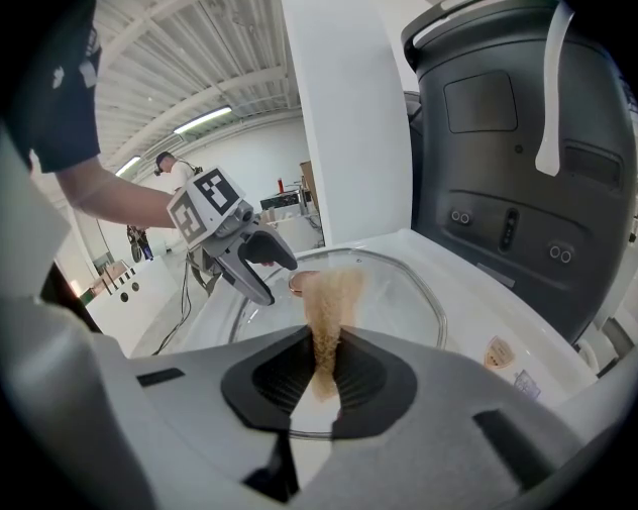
Estimate the true distance between the spot at pixel (347, 182) and the spot at pixel (298, 206). Measure in inches. roughly 30.5 inches
closest to cam between the spot at pixel (347, 182) and the spot at pixel (268, 290)? the spot at pixel (268, 290)
How far back from the lens is the spot at pixel (344, 178)? Measure in inches. roughly 12.9 inches
Which one is closer to the lens, the spot at pixel (298, 206) or the spot at pixel (308, 263), in this image? the spot at pixel (308, 263)
